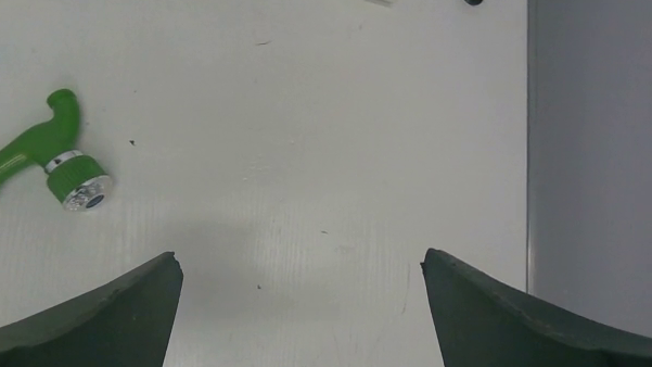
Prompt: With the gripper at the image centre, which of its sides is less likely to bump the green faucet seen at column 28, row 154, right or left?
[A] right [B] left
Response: [A] right

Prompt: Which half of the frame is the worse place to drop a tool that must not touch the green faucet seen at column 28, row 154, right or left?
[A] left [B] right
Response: [A] left

